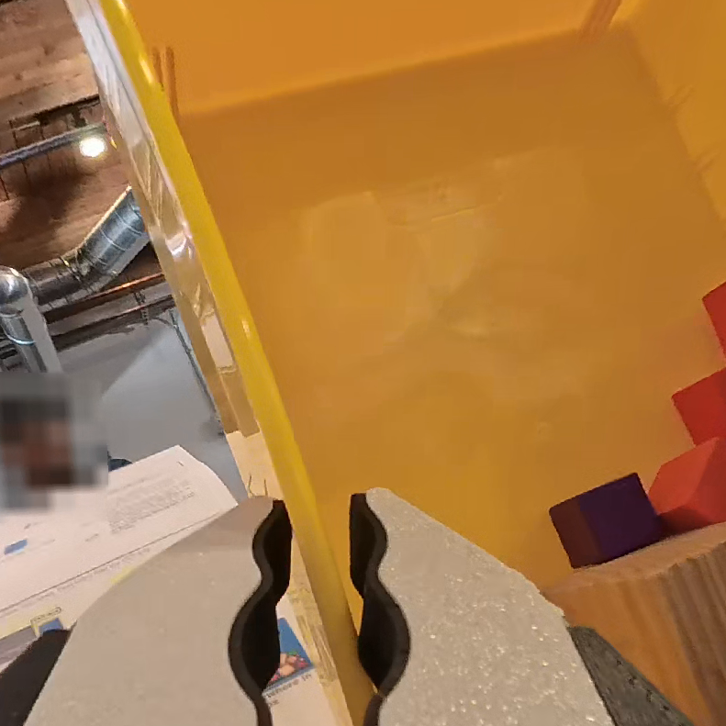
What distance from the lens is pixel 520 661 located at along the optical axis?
8.3 centimetres

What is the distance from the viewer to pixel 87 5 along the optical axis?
6.73 inches

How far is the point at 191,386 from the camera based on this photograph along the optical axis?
480.1 centimetres

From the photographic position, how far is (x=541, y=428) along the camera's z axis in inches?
8.87

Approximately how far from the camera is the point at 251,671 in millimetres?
89

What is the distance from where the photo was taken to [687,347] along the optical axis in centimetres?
24.6

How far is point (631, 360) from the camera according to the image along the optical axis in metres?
0.241

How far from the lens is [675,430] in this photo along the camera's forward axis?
23.4 cm

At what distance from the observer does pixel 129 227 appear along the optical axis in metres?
3.544
